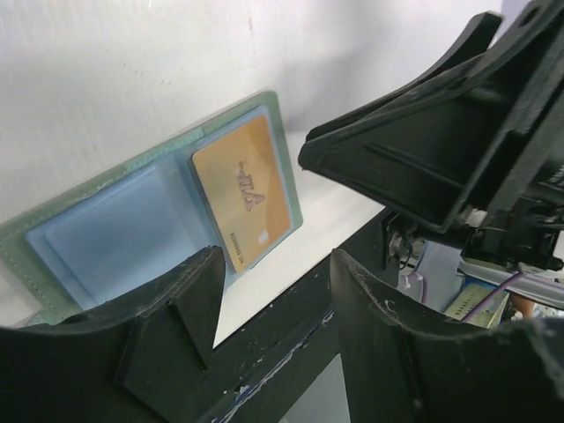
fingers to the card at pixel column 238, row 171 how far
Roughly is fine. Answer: roughly 0.07m
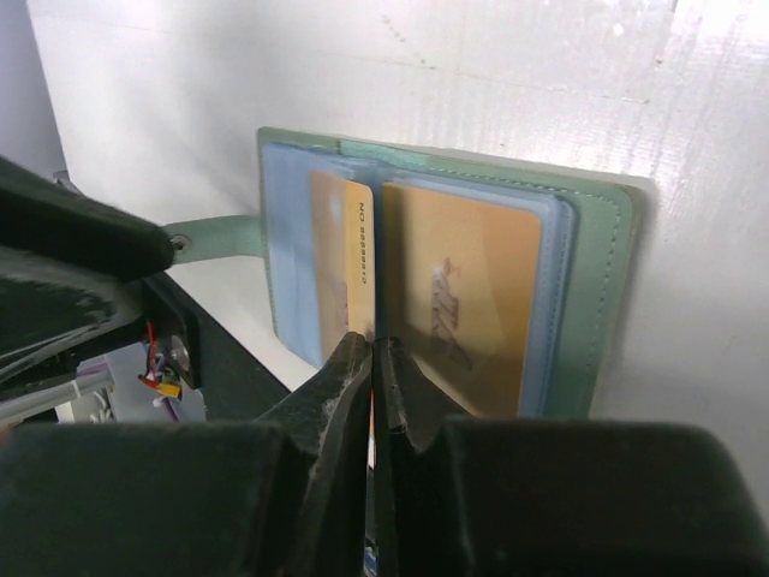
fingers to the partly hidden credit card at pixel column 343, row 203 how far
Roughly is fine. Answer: roughly 0.05m
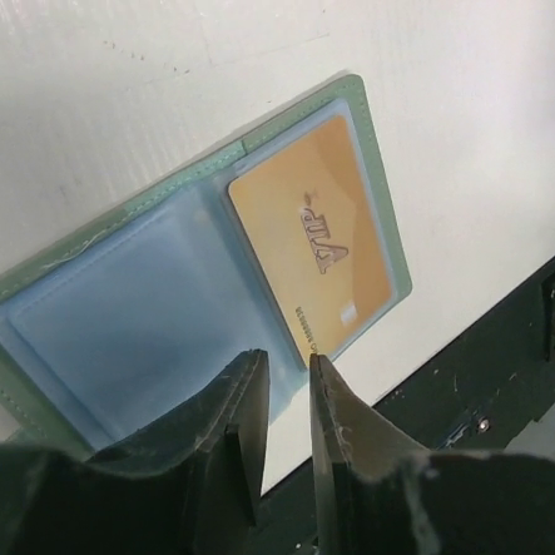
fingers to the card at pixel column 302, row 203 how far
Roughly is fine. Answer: roughly 0.06m
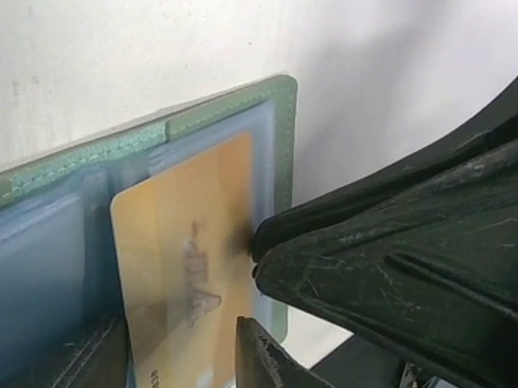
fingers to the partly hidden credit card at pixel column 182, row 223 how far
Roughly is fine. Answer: roughly 0.03m
